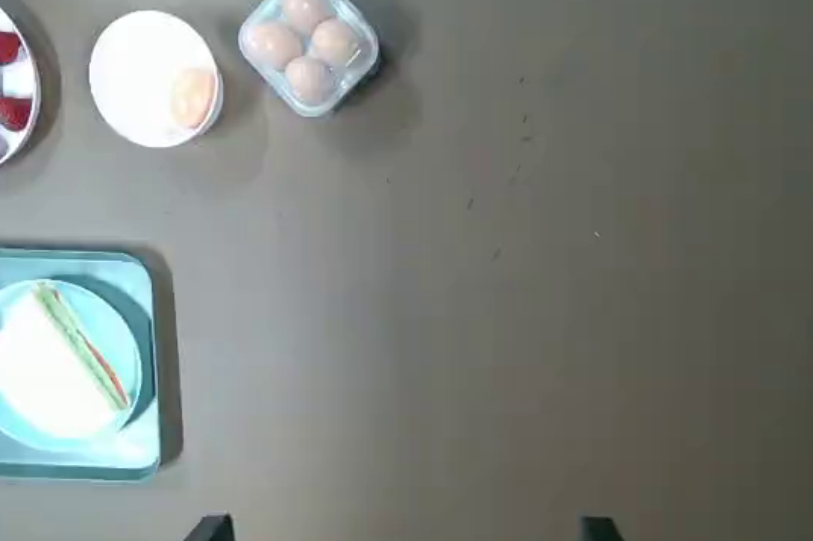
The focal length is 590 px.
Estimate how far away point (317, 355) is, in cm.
62.3
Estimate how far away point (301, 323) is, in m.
0.617
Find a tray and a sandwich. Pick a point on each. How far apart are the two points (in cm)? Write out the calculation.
Tray: at (114, 275), depth ~ 60.6 cm
Sandwich: at (40, 361), depth ~ 57.1 cm
Difference across the image ~ 10.2 cm
Depth difference = 60.6 - 57.1 = 3.5 cm
Straight-line distance = sqrt(difference across the image**2 + depth difference**2) = sqrt(10.2**2 + 3.5**2) = 10.8 cm
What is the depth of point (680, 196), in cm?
58.5
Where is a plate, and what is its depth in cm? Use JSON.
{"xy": [106, 331], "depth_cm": 60.6}
